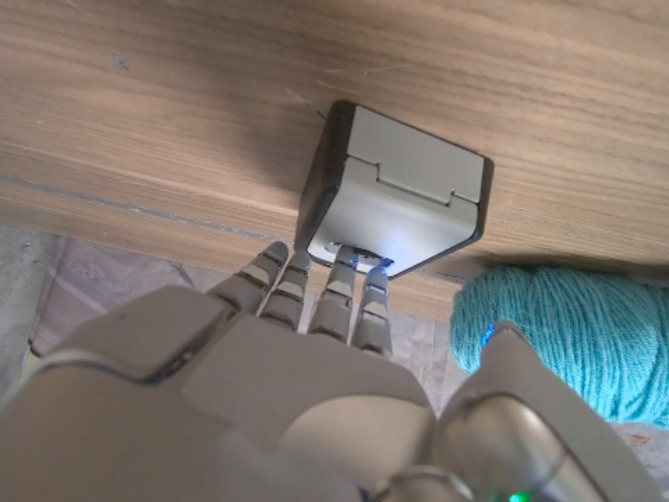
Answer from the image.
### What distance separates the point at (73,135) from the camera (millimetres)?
It's 235 millimetres away.

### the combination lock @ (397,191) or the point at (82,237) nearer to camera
Closer: the combination lock @ (397,191)

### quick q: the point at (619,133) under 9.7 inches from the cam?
yes

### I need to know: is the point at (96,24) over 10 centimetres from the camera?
yes

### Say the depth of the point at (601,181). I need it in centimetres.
Somewhere near 15.5 centimetres.

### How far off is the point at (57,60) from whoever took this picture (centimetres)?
The point at (57,60) sits about 16.7 centimetres away.

